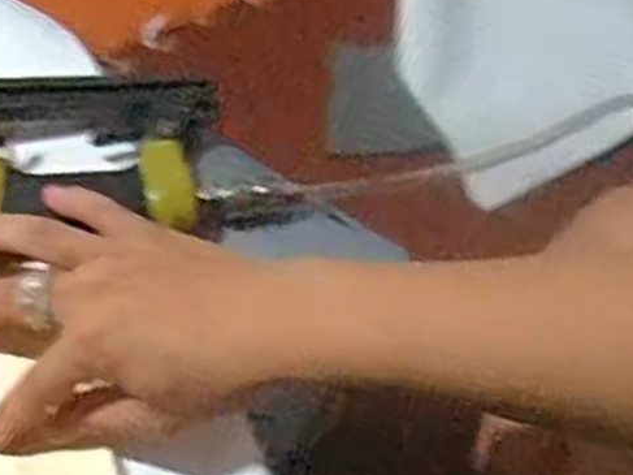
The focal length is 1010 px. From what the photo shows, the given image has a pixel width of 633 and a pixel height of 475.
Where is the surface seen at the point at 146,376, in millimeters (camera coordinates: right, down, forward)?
(-74, 60, 434)

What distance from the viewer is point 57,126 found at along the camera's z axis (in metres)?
0.548

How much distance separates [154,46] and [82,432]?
551mm

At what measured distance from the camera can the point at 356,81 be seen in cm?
92.5

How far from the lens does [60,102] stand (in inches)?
21.43

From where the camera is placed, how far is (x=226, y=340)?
1.402 feet

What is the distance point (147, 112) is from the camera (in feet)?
1.825

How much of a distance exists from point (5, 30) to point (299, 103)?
41.3 cm

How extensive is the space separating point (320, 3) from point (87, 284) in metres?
0.619

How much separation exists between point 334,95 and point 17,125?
0.421 metres

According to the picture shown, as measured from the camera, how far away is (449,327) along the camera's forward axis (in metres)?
0.427

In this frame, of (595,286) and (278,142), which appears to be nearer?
(595,286)

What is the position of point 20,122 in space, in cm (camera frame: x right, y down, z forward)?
(-16.3, -6.3, 54.2)

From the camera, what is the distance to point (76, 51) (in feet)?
2.029

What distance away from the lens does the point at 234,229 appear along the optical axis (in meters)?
0.546

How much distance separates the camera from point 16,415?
1.492 feet

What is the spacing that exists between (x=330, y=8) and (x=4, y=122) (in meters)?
0.526

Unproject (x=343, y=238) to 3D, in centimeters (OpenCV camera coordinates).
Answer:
(1.5, 0.1, 56.6)

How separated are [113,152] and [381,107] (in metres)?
0.412

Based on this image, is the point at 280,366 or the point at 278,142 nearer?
the point at 280,366

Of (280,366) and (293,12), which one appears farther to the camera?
(293,12)
